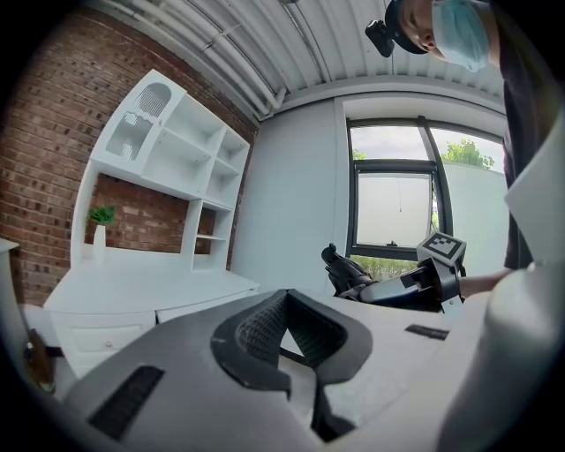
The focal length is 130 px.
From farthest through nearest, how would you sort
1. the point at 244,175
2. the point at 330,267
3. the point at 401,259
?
the point at 244,175, the point at 401,259, the point at 330,267

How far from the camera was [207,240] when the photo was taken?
3.948 ft

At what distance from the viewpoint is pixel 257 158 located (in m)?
1.583

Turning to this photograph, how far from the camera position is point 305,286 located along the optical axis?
1.030m

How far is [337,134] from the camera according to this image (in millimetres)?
1142

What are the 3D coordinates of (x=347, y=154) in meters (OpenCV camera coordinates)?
(0.569, -0.634, 1.066)

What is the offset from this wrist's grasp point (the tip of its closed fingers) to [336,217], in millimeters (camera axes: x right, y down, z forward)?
(406, -111, 907)

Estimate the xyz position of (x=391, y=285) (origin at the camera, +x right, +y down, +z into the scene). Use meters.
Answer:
(0.136, 0.077, 0.135)

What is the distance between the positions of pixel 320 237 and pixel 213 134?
4.316 ft

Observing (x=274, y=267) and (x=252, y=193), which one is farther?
(x=252, y=193)

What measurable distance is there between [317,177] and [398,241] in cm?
97.7

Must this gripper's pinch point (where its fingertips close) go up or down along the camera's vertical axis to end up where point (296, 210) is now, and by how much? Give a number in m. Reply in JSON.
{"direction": "up", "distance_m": 0.183}

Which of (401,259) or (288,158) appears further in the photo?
(288,158)

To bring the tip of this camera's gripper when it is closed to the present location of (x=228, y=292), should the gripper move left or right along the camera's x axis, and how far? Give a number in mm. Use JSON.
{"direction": "left", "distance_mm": 312}

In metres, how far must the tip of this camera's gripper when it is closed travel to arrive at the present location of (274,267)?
1.141

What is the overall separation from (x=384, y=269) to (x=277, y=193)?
1.289 m

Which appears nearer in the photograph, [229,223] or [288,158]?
[229,223]

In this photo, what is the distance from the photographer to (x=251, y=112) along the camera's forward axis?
1508mm

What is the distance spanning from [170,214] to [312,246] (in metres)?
1.196

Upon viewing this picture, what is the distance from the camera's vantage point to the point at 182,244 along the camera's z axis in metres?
0.905

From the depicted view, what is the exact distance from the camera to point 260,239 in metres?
1.315

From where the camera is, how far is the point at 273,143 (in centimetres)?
150.7

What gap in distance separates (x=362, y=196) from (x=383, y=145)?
695 mm

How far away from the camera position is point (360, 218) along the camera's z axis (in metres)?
1.229

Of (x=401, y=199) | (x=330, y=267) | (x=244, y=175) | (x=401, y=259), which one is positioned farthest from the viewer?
(x=244, y=175)

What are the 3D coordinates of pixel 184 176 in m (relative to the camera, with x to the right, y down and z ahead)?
(-0.815, -0.400, 0.914)

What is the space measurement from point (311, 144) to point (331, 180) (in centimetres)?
49.7
